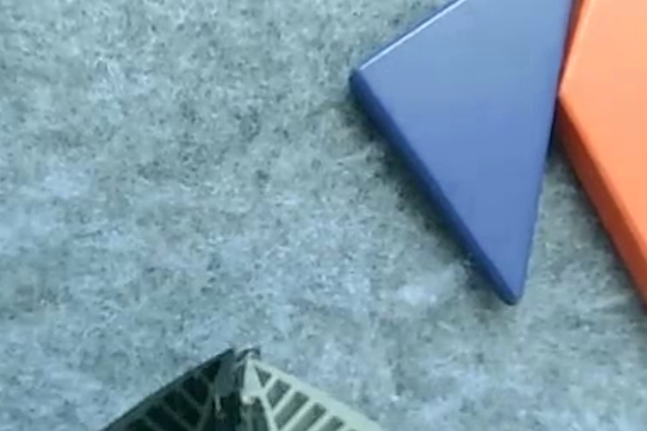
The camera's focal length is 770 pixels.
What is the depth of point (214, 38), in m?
0.13
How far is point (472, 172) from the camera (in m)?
0.12
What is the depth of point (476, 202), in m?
0.12
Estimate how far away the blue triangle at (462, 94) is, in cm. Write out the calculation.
True span ≈ 3.4 cm
Endpoints: (350, 75), (554, 110)
Span in pixels = √((554 - 350)² + (110 - 75)²) = 207 px
Depth = focal length · true span / span in pixels = 770 · 3.4 / 207 = 12.6 cm
